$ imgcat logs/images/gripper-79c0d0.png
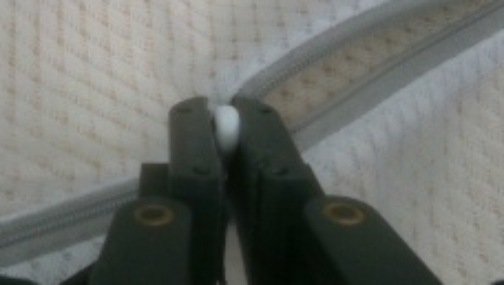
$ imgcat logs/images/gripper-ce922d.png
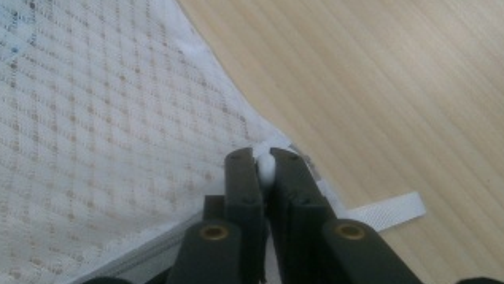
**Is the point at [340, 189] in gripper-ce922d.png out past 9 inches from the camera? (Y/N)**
N

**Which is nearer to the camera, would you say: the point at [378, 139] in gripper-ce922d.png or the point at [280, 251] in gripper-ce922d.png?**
The point at [280, 251] in gripper-ce922d.png

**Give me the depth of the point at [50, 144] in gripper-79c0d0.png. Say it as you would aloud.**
Five inches

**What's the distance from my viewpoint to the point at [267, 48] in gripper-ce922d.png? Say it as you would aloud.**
Six inches

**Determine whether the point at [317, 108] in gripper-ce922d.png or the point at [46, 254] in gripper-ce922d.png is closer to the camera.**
The point at [46, 254] in gripper-ce922d.png

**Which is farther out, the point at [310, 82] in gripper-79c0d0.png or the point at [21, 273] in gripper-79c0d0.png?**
The point at [310, 82] in gripper-79c0d0.png

